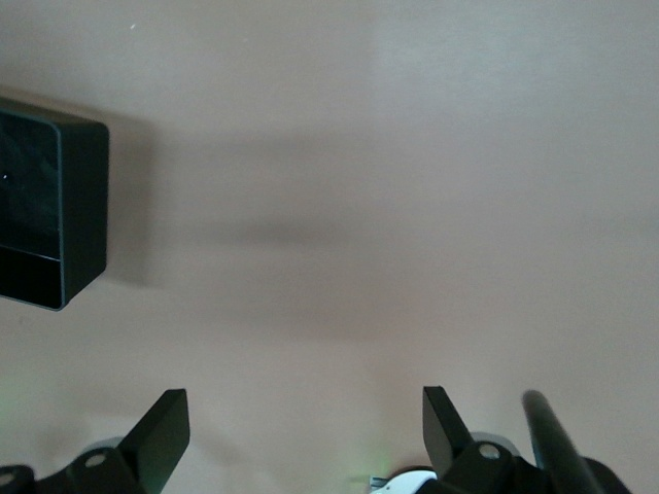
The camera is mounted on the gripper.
**Question:** Give me the range from the camera to the surface at (72,285). Use inches. Number only.
**Answer:** 20

**Question:** Check if the surface at (388,295) is closer to camera than the surface at (590,54). Yes or no?
**Answer:** No

**Question:** Need to know if the surface at (466,59) is further from the camera than the surface at (173,203). Yes or no?
**Answer:** No

**Question:** Please estimate how far the surface at (388,295) lies from the surface at (503,184). Use inches. Number only.
**Answer:** 8

